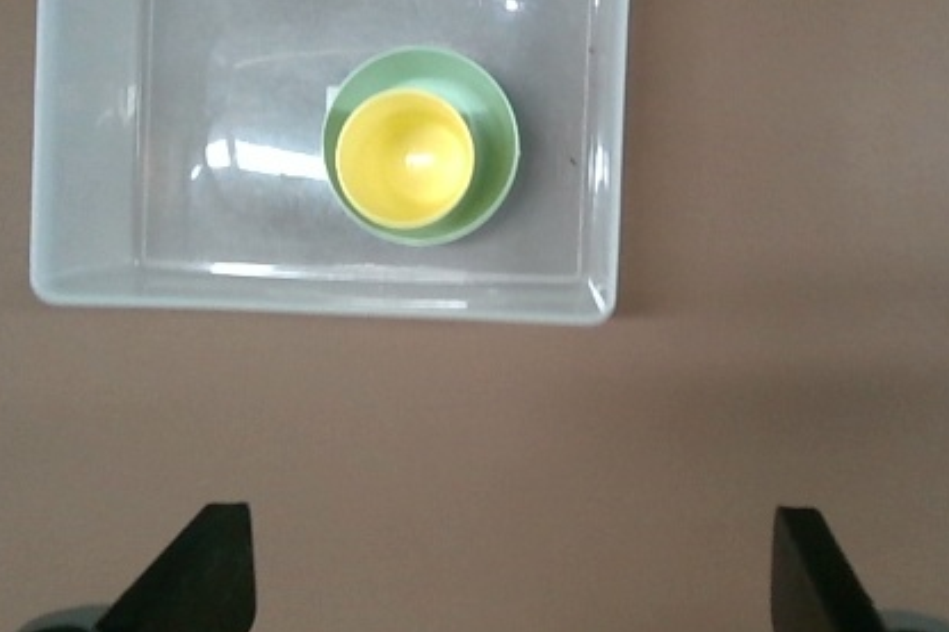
Would you say the cup seen at (404, 156) is left or right of the gripper?
Options: right | left
left
Would you say the bowl seen at (489, 140) is left or right of the gripper?
Options: left | right
left
The cup seen at (404, 156): how far in front of the fingers, along the direction the hand points?
Options: 57.9 centimetres | 12.7 centimetres | 21.1 centimetres | 35.0 centimetres
35.0 centimetres
Question for the scene: gripper goes 20 centimetres ahead in its facing direction — is the bowl seen at (489, 140) still beyond it?
Options: No | Yes
Yes
Please report the up or down distance, in the wrist camera image, between the gripper's pointing line and the cup seen at (404, 156).
Options: down: 7.2 centimetres | up: 7.2 centimetres
up: 7.2 centimetres
